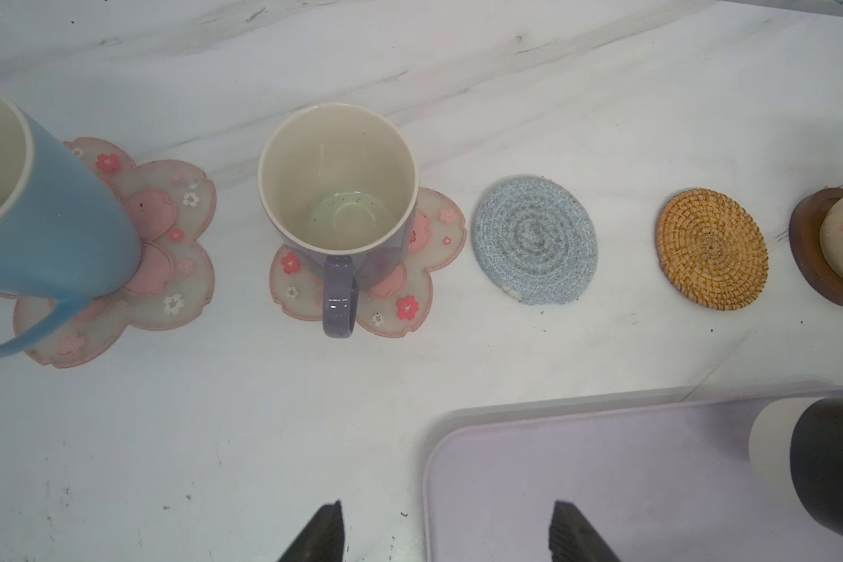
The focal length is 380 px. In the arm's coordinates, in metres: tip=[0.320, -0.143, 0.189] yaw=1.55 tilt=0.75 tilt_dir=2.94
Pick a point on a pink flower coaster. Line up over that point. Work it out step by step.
Pink flower coaster: pixel (186, 214)
Where the gripper would land: (407, 459)
Offset right in the picture ≈ -0.164 m
Offset up in the picture ≈ 0.163 m
Picture right, in the arm's axes = (cos(yaw), sin(yaw)) = (cos(1.55), sin(1.55)) = (0.021, 1.000)
Picture up, in the arm's axes = (-sin(yaw), cos(yaw)) = (-1.000, 0.021)
Move = offset right × picture right + offset up × picture up = -0.164 × (0.021, 1.000) + 0.163 × (-1.000, 0.021) = (-0.166, -0.161) m
Goal = tip + move = (0.320, -0.143) + (-0.166, -0.161) = (0.154, -0.304) m
Distance to move = √((-0.166)² + (-0.161)²) = 0.231 m
Already lined up (within 0.02 m)? 0.231 ≥ 0.02, so no
